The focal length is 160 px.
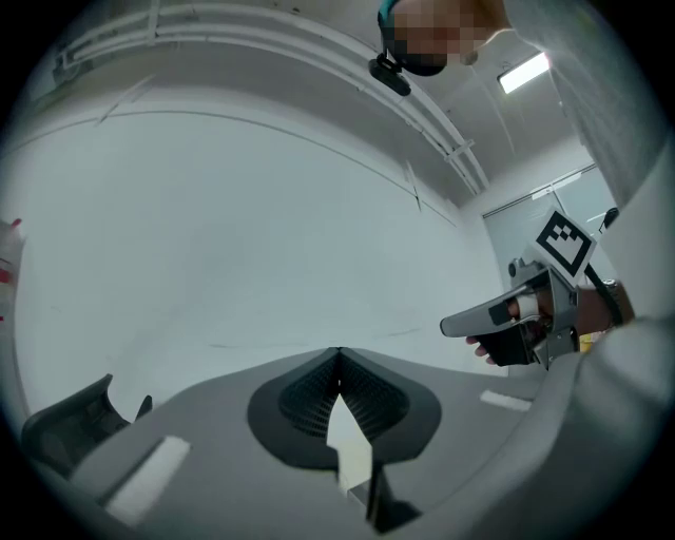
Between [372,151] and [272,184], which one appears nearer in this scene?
[272,184]

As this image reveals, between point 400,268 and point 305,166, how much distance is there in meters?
0.792

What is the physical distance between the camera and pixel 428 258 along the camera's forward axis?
1095 mm

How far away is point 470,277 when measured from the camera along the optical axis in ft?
4.912

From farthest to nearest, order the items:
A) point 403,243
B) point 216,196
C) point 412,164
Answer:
point 412,164, point 403,243, point 216,196

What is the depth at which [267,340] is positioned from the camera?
48.1cm

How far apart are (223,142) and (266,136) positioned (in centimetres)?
24.9

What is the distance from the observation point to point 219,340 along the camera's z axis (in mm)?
410

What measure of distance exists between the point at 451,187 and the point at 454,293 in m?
2.120

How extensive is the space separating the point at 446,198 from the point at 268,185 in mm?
2296

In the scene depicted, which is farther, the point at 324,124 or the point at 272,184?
the point at 324,124

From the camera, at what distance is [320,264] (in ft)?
2.152

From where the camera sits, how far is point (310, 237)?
2.194ft

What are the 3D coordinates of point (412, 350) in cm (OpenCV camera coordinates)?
(41.9, 44.9, 76.7)

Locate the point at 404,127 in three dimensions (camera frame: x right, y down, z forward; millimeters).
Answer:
(835, -1748, 1477)

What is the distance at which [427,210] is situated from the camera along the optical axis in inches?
53.28

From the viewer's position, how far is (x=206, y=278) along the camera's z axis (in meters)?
0.437
